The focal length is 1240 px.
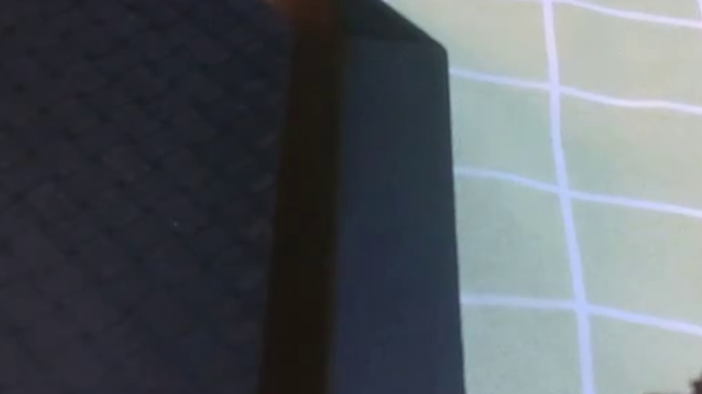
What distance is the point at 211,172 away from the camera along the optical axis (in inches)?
11.44

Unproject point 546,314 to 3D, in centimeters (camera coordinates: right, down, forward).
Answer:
(4.4, 2.6, 27.7)

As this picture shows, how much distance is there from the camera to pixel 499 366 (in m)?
0.27

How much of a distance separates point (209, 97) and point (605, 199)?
0.10 metres

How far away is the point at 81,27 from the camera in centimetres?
32.4

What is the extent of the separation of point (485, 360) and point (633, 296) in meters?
0.04

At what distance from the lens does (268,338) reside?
25.9 centimetres

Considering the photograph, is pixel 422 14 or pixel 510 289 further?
pixel 422 14

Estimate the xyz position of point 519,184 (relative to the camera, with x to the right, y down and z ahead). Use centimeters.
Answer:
(4.1, -0.3, 30.4)

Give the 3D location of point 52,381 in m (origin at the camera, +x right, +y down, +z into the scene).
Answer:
(-0.059, 0.037, 0.247)

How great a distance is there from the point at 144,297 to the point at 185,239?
0.02 meters

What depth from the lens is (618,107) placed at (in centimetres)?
32.7

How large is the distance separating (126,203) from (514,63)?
0.12m

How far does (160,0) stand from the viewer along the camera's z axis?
1.095ft

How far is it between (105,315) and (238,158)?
0.180 feet

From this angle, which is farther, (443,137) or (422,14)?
(422,14)

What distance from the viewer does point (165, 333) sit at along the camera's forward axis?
0.26 metres

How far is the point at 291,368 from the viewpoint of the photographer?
24.9 centimetres

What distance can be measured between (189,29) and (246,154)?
1.93 inches

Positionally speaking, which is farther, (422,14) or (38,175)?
(422,14)

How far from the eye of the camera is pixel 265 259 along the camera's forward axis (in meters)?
0.28
